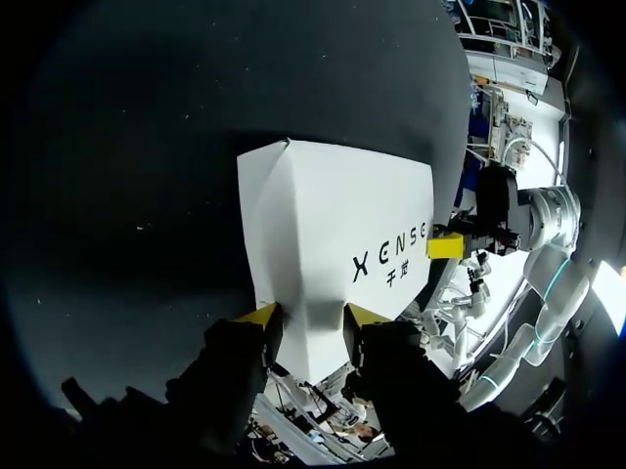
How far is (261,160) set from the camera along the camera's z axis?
0.292 feet

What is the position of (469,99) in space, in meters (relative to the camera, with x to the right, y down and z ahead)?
(0.514, -0.433, 0.432)

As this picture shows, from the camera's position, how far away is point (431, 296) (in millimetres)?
1205

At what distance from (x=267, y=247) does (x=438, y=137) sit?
34.4cm

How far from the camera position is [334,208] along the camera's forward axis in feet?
0.340

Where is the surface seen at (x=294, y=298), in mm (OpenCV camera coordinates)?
(-10, 36, 102)

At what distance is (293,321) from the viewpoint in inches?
4.23

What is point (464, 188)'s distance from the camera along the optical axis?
3.448 m

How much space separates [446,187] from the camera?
1.360 feet

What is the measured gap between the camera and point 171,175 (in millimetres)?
80

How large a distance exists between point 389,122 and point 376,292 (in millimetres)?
162

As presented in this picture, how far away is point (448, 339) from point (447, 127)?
170.2 centimetres

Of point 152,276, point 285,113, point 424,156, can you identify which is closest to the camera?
point 152,276

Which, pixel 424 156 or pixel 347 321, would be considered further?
pixel 424 156

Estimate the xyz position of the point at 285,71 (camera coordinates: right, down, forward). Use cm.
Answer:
(-1.8, -9.4, 9.5)

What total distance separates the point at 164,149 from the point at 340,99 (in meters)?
0.121

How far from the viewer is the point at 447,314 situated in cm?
155.8

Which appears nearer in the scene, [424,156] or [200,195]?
[200,195]

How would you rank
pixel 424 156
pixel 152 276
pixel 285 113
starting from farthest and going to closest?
pixel 424 156, pixel 285 113, pixel 152 276

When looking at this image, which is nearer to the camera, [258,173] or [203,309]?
[258,173]

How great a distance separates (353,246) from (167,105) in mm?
128

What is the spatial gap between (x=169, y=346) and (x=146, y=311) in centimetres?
3.9

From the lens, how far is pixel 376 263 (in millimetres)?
145
